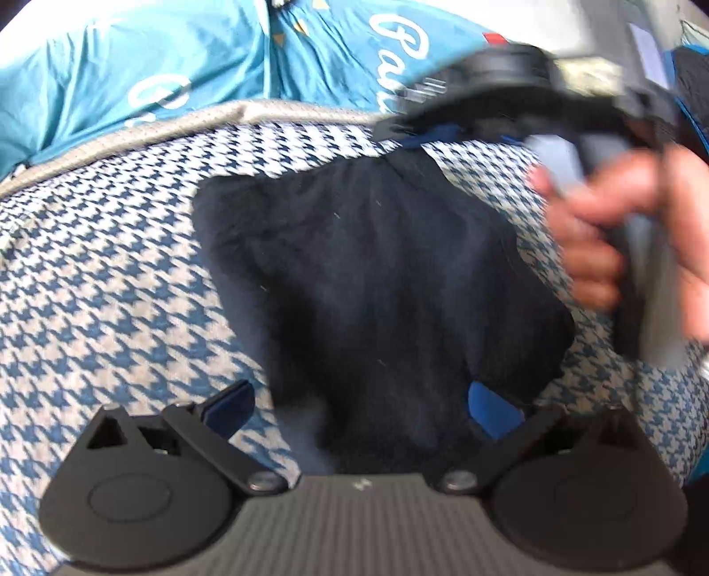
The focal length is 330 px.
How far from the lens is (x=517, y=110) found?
10.7 cm

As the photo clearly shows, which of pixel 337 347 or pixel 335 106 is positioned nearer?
pixel 337 347

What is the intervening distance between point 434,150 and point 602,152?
0.860ft

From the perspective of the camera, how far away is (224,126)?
305 millimetres

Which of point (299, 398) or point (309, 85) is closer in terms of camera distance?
point (299, 398)

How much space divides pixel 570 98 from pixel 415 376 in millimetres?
143

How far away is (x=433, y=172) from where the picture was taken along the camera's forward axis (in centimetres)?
23.2

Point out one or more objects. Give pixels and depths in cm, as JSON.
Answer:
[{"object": "blue-and-white houndstooth bed cover", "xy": [111, 275], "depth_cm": 17.6}, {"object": "dark navy garment", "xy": [377, 275], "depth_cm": 18.4}]

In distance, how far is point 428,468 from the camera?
13.7 cm

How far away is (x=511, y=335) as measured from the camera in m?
0.18

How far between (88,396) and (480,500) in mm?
191

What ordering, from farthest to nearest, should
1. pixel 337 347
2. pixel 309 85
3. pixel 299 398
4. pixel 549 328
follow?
pixel 309 85 > pixel 549 328 > pixel 337 347 > pixel 299 398

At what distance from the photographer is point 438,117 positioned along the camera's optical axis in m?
0.13

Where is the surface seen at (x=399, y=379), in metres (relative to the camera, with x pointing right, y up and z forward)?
(0.018, -0.035, 0.158)

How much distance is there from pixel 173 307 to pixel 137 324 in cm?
2.5

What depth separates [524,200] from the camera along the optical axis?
1.061ft

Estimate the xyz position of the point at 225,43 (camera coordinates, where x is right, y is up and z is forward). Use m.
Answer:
(-0.149, 0.287, 0.252)

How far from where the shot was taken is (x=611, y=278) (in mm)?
118
